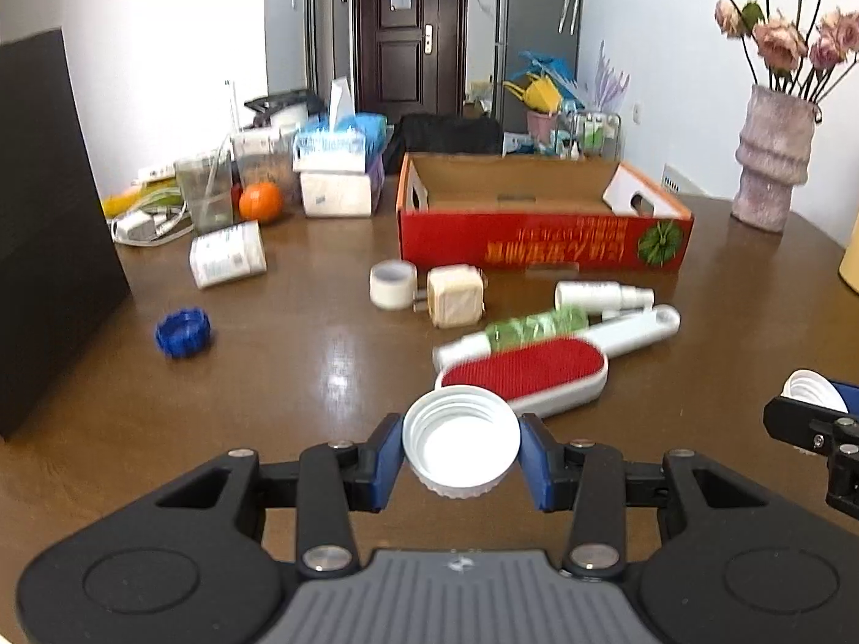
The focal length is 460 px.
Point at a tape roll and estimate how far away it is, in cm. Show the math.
Location: (392, 284)
Opposite edges: (369, 285), (417, 285)
Apparent span = 417 - 369 = 48 px
Actual span ≈ 4.4 cm
Depth = focal length × actual span / apparent span = 460 × 4.4 / 48 = 42.2 cm
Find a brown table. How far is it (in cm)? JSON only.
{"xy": [282, 382], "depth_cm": 33.4}
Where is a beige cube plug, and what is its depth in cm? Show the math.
Location: (457, 296)
Opposite edges: (456, 265), (456, 327)
Apparent span = 327 - 265 = 62 px
Actual span ≈ 5.4 cm
Depth = focal length × actual span / apparent span = 460 × 5.4 / 62 = 40.1 cm
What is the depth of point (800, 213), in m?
0.815
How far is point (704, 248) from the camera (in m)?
0.565
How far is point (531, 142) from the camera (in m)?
2.864
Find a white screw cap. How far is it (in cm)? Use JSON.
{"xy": [461, 446], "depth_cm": 14.8}
